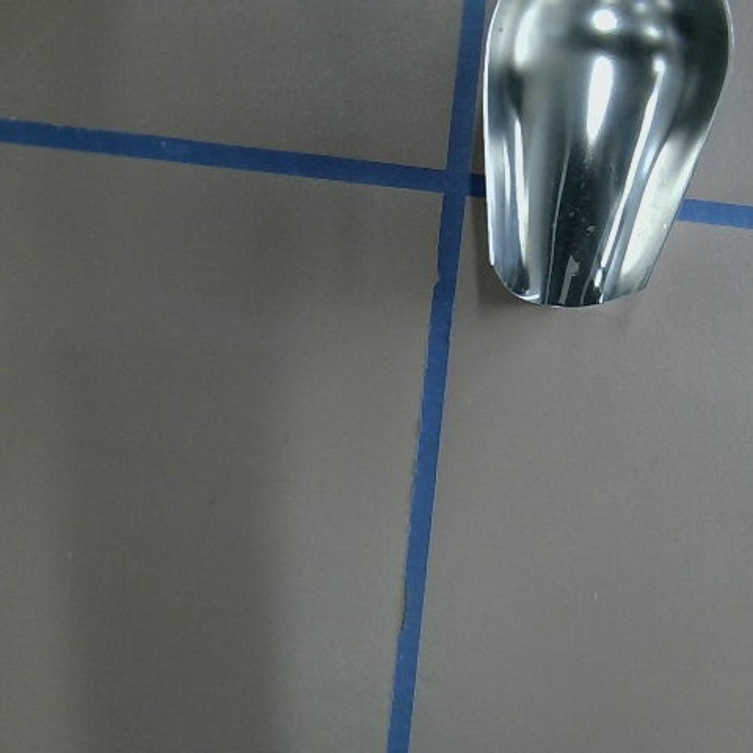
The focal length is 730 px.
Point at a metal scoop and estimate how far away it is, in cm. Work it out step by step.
Location: (601, 87)
Opposite edges: (485, 153), (698, 153)
Apparent size = 698 - 485 = 213 px
Actual size ~ 8.6 cm
Distance from the camera = focal length * actual size / apparent size = 730 * 8.6 / 213 = 29.5 cm
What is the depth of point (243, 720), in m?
0.33
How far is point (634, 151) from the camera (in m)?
0.29
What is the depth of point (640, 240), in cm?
30.0
